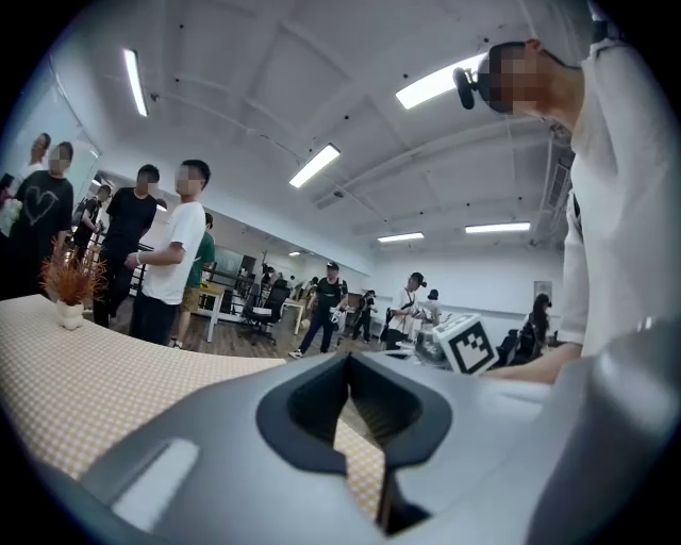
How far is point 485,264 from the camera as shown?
313.1cm

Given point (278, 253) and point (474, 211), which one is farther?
point (278, 253)

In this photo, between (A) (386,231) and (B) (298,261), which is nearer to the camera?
(A) (386,231)

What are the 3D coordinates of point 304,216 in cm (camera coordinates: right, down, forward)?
(-96.8, -139.1, 390.5)

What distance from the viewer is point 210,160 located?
2.380 m

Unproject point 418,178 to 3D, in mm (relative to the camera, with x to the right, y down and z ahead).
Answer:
(1380, -1700, 2538)

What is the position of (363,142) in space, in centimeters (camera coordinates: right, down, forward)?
(33.4, -212.2, 221.0)

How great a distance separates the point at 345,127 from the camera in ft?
6.634

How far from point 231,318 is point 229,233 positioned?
16.008 ft

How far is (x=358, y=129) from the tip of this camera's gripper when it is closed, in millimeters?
2964

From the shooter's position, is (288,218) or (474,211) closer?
(474,211)

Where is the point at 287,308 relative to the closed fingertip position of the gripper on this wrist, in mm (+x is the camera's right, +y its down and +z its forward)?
(-1856, 1185, 5048)

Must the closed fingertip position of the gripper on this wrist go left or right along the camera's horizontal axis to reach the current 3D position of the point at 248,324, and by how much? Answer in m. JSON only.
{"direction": "left", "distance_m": 1.915}

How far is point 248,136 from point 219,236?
4881 mm

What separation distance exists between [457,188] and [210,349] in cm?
459.0

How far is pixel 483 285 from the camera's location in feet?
10.113

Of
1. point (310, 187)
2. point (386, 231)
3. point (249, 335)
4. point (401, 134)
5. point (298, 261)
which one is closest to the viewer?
point (401, 134)

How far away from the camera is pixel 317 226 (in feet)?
13.604

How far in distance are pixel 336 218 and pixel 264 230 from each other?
204.9cm

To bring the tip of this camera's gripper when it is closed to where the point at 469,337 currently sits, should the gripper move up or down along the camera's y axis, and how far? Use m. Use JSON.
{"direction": "down", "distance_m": 0.024}

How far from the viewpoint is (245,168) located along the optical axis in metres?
2.867

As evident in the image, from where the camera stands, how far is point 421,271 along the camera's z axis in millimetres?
4243

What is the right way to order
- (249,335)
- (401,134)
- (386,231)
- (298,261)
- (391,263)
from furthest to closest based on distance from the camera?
(298,261) → (391,263) → (386,231) → (249,335) → (401,134)

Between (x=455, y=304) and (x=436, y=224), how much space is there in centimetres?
203.6

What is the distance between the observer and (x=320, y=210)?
416.1 centimetres

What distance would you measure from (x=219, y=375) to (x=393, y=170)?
3233 mm

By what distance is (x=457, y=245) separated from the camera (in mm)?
3719
